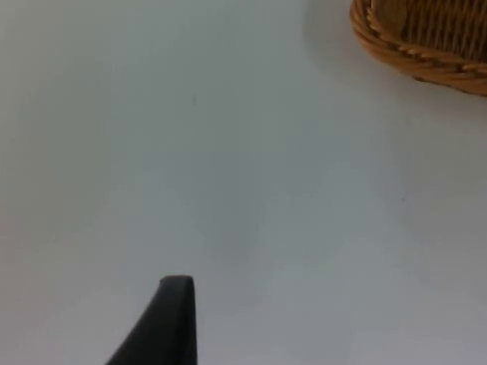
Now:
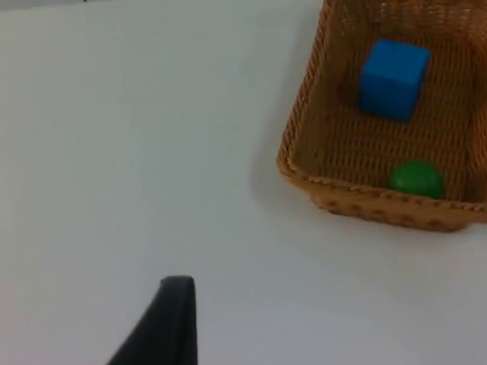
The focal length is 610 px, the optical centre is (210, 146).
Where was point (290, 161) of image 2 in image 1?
[372, 14]
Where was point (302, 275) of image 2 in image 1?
[368, 170]
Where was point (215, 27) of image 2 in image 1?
out of view
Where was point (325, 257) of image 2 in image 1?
[402, 145]
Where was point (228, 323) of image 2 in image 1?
[264, 232]
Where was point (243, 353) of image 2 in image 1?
[283, 274]
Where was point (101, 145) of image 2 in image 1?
out of view
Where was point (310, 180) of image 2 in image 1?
[402, 49]
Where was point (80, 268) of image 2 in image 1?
[69, 145]
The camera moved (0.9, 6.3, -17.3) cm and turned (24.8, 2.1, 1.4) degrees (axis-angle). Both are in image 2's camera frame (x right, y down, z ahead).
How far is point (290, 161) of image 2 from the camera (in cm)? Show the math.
Same point in image 1: (372, 14)
Lens distortion: small
Corrected for the turn = (372, 14) rotated by (-24.8, -2.1, -1.4) degrees = (348, 279)
Shift in y = 279 - 161 = 118 px
Pixels from centre = 279 - 146 = 133 px
Depth = (focal length × move down - pixels from centre × move ahead) / shift = (610 × 6.3 - 133 × (-17.3)) / 118 = (3843 - (-2300.9)) / 118 = 6143.9 / 118 = 52.1 cm
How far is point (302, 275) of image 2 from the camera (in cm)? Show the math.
Same point in image 1: (368, 170)
Lens distortion: small
Corrected for the turn = (368, 170) rotated by (-24.8, -2.1, -1.4) degrees = (365, 452)
Shift in y = 452 - 275 = 177 px
Pixels from centre = 452 - 146 = 306 px
Depth = (focal length × move down - pixels from centre × move ahead) / shift = (610 × 6.3 - 306 × (-17.3)) / 177 = (3843 - (-5293.8)) / 177 = 9136.8 / 177 = 51.6 cm
